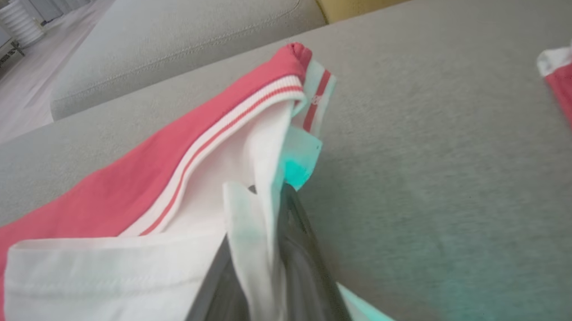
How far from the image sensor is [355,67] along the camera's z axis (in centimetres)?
21.8

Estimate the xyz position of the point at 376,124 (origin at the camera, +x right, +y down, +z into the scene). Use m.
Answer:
(0.054, -0.021, 0.170)

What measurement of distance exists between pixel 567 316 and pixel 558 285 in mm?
11

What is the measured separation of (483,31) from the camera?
213mm

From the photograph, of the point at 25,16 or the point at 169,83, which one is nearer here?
the point at 169,83

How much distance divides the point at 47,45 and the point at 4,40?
1.180ft

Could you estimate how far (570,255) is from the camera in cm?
10.7

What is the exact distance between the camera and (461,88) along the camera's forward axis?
176 millimetres

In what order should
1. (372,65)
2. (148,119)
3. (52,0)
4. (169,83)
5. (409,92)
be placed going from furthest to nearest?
1. (52,0)
2. (169,83)
3. (148,119)
4. (372,65)
5. (409,92)

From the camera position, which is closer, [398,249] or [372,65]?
[398,249]

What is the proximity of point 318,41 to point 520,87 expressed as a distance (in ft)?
0.533

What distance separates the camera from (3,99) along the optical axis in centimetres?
169.0

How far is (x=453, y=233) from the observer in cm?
12.1

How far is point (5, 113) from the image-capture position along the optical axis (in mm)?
1492

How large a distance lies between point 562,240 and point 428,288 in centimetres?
5.7

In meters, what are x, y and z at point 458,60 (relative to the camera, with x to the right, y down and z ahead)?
(0.116, -0.067, 0.195)

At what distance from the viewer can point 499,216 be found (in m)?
0.121

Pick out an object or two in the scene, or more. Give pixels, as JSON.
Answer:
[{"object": "garment", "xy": [144, 188]}]
